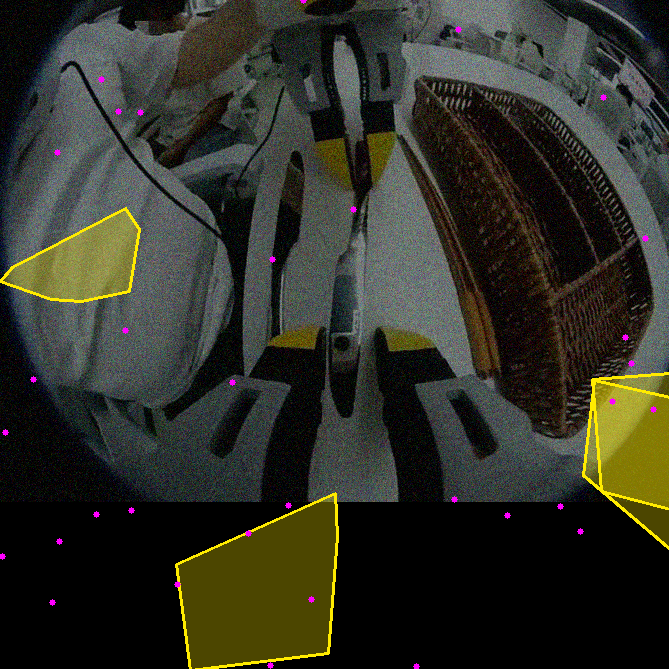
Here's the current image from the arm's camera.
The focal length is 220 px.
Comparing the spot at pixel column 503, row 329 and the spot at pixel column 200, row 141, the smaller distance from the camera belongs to the spot at pixel column 503, row 329.
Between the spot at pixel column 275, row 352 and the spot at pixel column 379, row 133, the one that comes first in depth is the spot at pixel column 275, row 352.
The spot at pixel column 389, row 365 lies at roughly 0.072 meters from the camera.
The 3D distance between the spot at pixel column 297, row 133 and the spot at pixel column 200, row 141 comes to 0.653 meters.
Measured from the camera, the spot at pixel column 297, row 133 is 0.223 meters away.
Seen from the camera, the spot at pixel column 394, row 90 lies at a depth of 0.115 meters.
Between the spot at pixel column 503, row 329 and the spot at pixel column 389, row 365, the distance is 0.091 meters.
